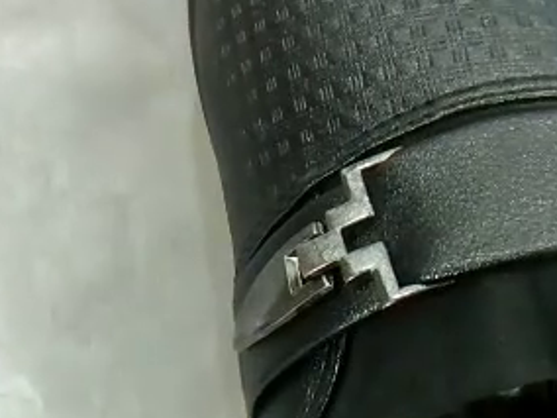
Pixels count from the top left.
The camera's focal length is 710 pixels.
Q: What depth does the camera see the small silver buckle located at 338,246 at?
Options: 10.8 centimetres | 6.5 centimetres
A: 10.8 centimetres
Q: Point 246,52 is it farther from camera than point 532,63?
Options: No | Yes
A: Yes
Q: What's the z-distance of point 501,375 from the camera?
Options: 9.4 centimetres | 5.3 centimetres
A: 9.4 centimetres
